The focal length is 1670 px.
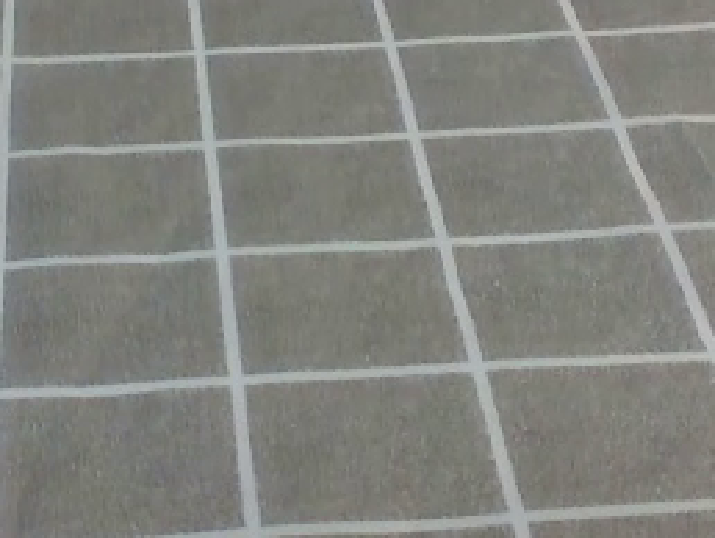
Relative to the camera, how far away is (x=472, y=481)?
1.048ft

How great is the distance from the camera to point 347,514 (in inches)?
12.25

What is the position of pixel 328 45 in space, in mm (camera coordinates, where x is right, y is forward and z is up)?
(-8, 434, 58)

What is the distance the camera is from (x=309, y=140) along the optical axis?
0.402 meters

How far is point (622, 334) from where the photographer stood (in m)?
0.353

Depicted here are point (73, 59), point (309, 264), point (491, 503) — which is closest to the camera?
point (491, 503)

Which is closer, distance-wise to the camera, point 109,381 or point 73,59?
point 109,381

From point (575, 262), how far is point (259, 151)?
8.0 centimetres

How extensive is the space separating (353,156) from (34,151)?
0.249 ft

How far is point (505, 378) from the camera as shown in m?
0.341

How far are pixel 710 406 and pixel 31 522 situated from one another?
5.33 inches

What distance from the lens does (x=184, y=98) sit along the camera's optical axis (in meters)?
0.414

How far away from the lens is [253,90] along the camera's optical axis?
1.369 ft

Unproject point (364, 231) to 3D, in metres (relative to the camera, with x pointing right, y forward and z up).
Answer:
(0.002, 0.375, 0.008)

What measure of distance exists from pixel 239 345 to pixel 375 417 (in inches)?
1.34

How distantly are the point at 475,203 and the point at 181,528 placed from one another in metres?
0.116

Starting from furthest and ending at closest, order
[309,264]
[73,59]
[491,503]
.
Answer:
[73,59]
[309,264]
[491,503]

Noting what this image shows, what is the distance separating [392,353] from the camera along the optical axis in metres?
0.345

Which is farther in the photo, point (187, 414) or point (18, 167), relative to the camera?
point (18, 167)

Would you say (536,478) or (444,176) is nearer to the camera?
(536,478)

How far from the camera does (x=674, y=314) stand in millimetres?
358

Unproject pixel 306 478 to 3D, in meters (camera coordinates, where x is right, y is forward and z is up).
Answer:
(-0.010, 0.318, -0.040)

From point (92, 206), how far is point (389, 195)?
2.68 inches
